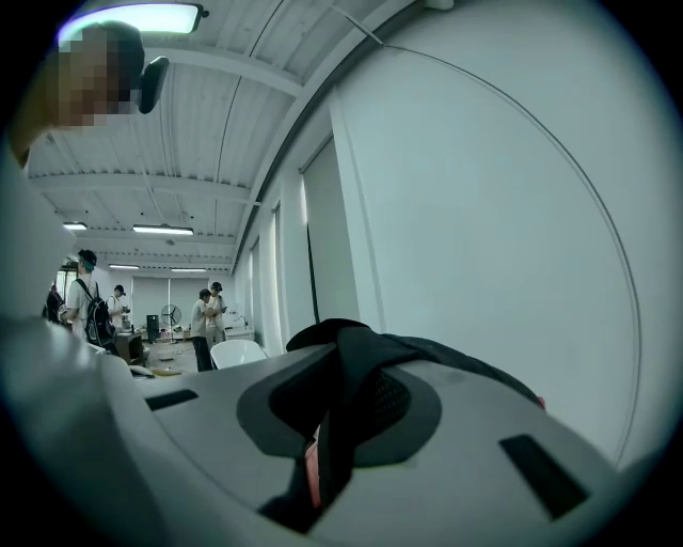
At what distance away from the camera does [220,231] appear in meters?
3.203

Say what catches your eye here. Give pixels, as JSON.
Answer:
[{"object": "black strap", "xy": [345, 395]}]

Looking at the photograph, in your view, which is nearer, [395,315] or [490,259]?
[490,259]

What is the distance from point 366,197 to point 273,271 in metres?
1.867

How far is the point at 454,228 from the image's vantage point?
0.385 m

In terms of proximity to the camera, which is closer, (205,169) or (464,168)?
(464,168)

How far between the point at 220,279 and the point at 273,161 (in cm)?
435.3

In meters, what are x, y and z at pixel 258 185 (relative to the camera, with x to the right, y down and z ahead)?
(-1.131, -1.110, 1.899)

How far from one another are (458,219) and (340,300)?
2.826 feet

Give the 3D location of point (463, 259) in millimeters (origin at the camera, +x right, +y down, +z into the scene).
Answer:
(319, -22, 367)

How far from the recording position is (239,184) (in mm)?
2056

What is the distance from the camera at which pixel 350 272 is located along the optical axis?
39.91 inches

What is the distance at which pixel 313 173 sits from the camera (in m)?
1.428

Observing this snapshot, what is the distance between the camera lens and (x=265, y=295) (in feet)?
6.700

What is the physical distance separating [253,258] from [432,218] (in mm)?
3732

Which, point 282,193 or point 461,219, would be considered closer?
point 461,219

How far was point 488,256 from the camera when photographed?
0.318 m

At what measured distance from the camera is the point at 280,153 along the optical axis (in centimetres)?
158.2
